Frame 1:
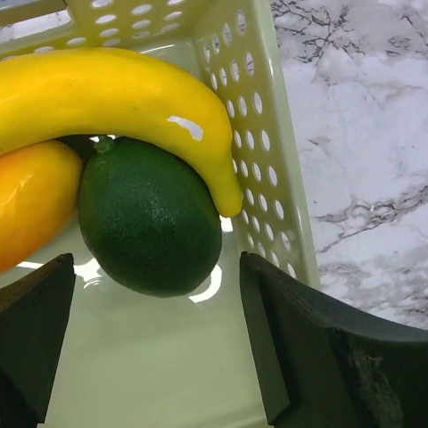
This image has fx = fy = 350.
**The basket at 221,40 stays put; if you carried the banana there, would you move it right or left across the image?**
Right.

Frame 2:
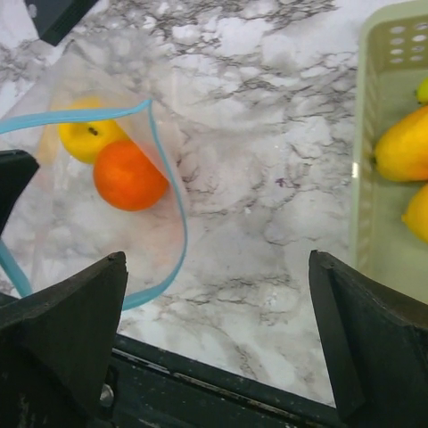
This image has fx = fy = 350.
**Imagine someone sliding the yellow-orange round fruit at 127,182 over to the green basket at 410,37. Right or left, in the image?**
Right.

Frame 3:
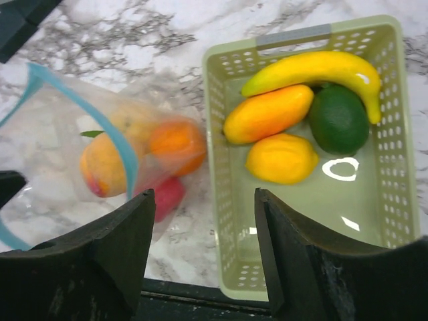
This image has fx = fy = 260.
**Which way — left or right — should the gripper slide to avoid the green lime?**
Left.

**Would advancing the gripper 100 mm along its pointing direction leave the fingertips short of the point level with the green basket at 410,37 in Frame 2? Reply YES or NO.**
YES.

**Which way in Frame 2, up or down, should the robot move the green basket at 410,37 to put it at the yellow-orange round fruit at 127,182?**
Down.

